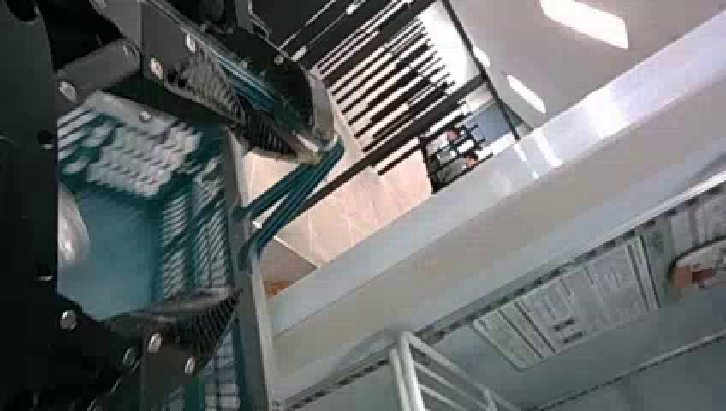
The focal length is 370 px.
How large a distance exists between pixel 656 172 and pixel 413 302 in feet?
0.585

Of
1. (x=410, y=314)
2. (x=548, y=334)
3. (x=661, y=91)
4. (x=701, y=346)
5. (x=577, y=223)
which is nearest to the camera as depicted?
(x=661, y=91)

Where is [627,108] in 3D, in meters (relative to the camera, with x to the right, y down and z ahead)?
(0.146, -0.054, 0.209)

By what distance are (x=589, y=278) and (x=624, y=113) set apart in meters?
0.141

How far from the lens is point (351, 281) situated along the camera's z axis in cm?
26.5

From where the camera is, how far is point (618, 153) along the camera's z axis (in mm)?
215

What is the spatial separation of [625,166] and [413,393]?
0.634 feet

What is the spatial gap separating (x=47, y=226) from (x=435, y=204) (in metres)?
0.206

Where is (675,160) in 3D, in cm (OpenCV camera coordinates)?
(18.7, -2.7, 22.4)

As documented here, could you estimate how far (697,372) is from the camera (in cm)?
41.7

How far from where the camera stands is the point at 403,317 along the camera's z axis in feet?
0.930

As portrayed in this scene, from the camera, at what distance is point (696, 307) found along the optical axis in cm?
35.4

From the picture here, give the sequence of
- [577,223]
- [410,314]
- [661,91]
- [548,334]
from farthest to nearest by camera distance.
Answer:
1. [548,334]
2. [410,314]
3. [577,223]
4. [661,91]

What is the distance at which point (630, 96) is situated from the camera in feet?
0.688

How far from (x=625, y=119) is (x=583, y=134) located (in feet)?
0.073

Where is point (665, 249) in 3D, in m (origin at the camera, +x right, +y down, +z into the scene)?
(0.227, 0.035, 0.282)

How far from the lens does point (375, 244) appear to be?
0.877 feet

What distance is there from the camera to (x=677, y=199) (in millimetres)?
247

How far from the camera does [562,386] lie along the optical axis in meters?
0.433

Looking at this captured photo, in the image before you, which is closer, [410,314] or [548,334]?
[410,314]

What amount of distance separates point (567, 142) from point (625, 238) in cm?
10.3

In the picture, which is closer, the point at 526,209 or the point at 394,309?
the point at 526,209

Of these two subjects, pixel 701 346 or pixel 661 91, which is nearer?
pixel 661 91
